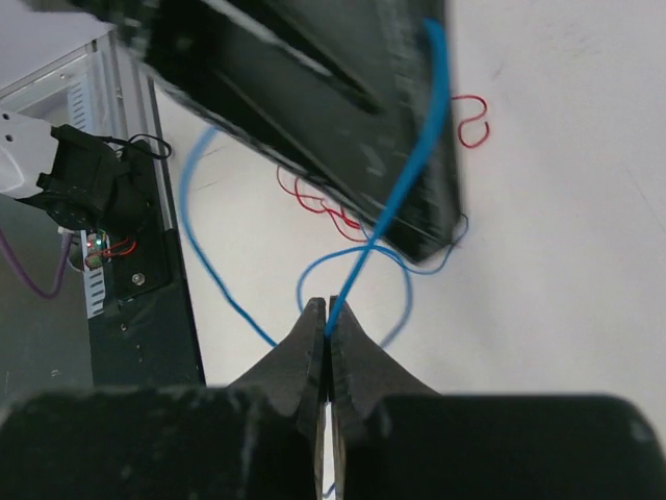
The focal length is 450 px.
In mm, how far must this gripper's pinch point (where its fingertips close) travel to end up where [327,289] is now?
301

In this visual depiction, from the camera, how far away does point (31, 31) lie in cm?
62.6

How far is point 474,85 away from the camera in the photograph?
47.1 centimetres

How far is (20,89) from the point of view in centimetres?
68.0

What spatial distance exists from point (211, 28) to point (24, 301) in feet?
1.922

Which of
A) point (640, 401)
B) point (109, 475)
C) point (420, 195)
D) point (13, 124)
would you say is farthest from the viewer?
point (13, 124)

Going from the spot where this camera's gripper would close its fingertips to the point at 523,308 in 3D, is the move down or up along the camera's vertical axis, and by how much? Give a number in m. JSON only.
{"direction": "down", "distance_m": 0.033}

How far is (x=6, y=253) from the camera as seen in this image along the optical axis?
58.1 centimetres

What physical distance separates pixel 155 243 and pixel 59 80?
0.344 m

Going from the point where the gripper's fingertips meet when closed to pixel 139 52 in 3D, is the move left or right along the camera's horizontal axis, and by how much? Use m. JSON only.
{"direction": "left", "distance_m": 0.043}

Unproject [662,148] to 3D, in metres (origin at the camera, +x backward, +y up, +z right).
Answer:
(-0.403, 0.091, 0.297)

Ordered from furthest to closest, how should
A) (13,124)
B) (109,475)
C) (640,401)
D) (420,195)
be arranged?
(13,124)
(640,401)
(420,195)
(109,475)

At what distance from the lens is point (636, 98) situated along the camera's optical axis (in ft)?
1.384

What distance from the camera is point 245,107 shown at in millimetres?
110

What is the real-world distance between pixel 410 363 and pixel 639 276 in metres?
0.208

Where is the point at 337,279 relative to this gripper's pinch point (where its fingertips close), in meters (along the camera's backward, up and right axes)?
(-0.300, -0.011, 0.006)

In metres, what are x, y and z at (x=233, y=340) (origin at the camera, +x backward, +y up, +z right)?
(-0.461, -0.093, -0.102)

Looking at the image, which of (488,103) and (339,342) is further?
(488,103)

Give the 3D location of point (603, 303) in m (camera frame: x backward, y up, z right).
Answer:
(-0.380, -0.046, 0.230)

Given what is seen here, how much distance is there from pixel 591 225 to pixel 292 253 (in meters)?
0.284

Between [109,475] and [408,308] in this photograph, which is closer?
[109,475]

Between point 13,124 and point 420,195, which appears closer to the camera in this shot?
point 420,195

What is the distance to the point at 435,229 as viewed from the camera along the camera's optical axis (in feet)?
0.339

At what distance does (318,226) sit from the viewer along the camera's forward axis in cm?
47.2

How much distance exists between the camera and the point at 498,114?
454mm

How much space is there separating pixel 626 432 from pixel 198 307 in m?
0.484
